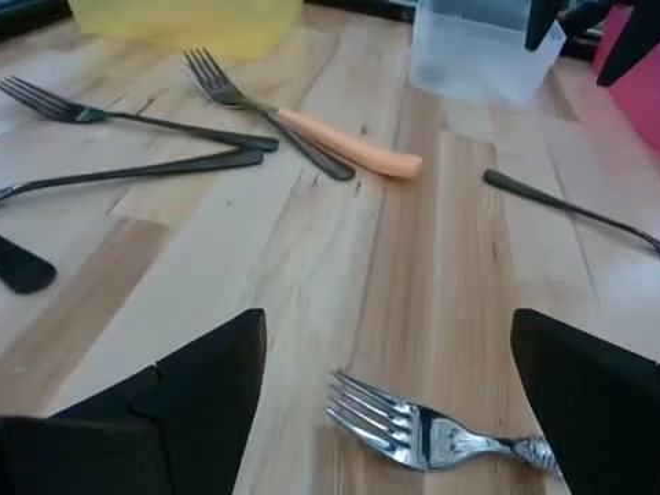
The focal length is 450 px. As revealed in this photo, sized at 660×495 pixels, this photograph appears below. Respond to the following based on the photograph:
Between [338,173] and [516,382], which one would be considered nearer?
[516,382]

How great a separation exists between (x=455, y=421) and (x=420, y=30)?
1.070 feet

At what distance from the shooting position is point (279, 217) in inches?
9.60

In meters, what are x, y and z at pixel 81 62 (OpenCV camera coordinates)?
(-0.195, -0.146, 0.358)

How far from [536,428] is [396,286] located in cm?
8.5

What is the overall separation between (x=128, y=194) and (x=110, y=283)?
0.215 feet

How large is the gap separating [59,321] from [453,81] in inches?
13.86

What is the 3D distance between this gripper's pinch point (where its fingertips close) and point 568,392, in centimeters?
4.1

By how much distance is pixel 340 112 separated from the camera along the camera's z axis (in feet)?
1.152

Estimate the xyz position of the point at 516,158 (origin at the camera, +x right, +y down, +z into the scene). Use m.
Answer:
(0.141, -0.067, 0.331)

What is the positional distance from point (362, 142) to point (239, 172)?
8.2cm

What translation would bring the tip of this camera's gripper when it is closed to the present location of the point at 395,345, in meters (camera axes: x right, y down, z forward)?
(0.013, 0.022, 0.080)

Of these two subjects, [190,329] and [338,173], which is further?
[338,173]

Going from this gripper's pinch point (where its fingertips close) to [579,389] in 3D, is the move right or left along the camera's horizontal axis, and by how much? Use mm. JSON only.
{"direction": "right", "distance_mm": 30}

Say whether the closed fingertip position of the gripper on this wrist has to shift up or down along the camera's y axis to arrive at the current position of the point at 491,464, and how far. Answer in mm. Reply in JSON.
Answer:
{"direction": "down", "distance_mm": 57}

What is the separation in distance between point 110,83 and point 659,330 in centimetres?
38.7

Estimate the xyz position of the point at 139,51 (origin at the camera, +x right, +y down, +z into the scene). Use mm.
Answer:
(-163, -168, 389)

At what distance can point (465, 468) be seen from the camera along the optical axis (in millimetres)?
152

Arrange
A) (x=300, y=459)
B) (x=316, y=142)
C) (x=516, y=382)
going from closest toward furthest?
(x=300, y=459), (x=516, y=382), (x=316, y=142)

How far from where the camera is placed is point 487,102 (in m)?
0.398

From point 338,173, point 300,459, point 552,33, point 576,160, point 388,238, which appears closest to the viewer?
point 300,459

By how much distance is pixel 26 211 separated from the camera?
0.223 meters

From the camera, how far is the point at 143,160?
0.882ft

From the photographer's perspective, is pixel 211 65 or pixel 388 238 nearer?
pixel 388 238

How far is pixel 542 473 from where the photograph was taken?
15.4cm

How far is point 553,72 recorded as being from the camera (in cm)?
50.0

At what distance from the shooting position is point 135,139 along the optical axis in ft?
0.932
